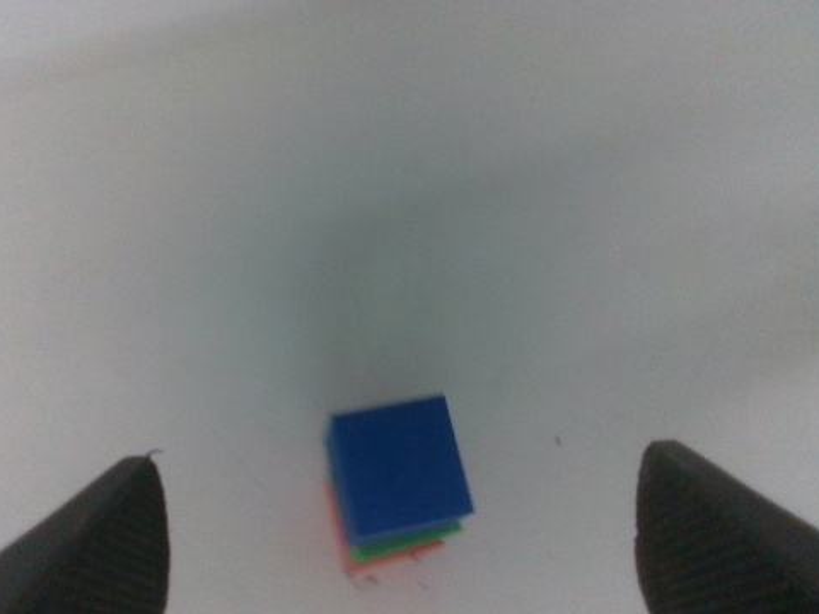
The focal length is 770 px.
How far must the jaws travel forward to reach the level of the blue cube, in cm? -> 16.2 cm
